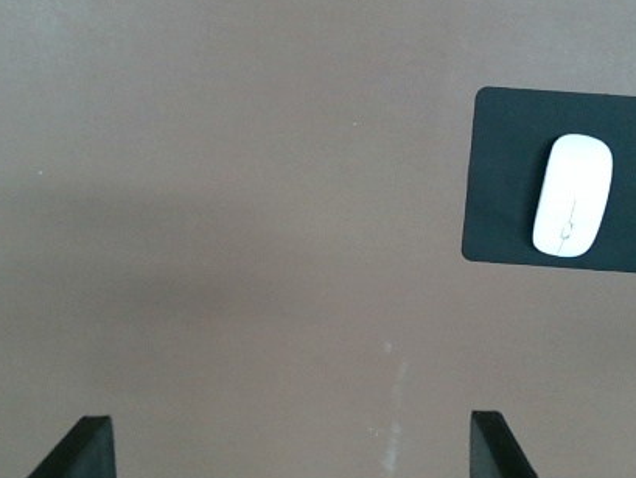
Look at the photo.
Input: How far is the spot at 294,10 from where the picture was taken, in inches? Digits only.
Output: 20.9
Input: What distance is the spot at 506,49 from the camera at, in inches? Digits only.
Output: 20.7
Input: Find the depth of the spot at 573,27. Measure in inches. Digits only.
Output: 20.3
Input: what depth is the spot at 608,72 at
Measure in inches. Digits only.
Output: 20.6
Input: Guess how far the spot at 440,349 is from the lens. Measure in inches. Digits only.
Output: 23.2
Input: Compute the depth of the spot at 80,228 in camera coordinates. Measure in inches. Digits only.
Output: 23.2
